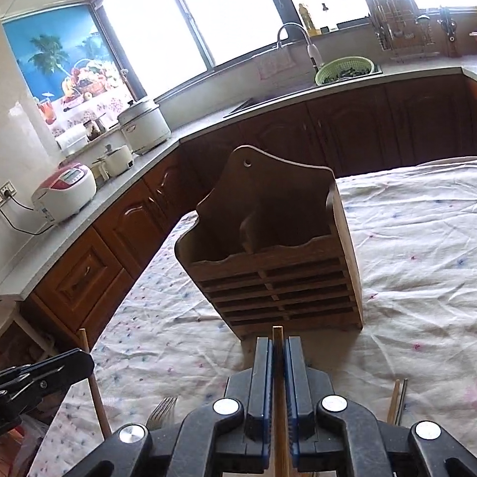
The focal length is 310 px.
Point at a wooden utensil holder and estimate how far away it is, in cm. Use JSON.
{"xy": [266, 251], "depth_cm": 24.9}
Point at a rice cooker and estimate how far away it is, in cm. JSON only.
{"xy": [70, 186], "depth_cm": 106.8}
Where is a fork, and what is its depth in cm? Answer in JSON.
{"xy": [164, 408], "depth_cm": 30.1}
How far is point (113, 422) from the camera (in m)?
0.307
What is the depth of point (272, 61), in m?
1.550
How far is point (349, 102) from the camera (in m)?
1.140
